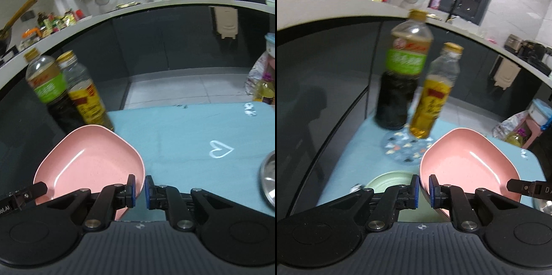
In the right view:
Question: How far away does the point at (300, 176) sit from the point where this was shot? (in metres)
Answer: 0.284 m

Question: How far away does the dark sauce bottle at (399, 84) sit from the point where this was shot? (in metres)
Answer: 0.282 m

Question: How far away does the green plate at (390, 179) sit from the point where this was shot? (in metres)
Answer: 0.261 m

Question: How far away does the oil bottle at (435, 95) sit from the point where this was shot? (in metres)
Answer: 0.285 m

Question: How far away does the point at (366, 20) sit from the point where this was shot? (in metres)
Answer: 0.349 m

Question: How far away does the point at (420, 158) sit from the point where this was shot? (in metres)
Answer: 0.320 m

